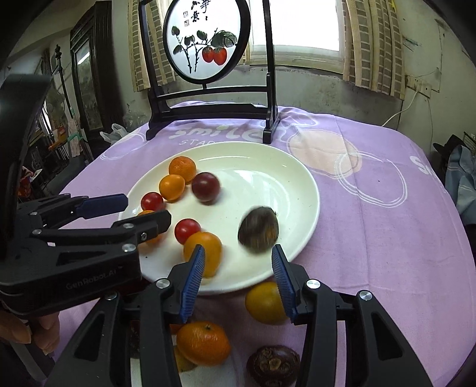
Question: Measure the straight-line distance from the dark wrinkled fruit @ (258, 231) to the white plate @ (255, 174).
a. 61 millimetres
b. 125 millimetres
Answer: b

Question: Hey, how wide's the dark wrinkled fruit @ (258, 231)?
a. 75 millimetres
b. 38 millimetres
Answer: b

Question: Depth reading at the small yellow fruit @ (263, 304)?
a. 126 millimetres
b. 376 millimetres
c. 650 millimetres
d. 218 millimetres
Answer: a

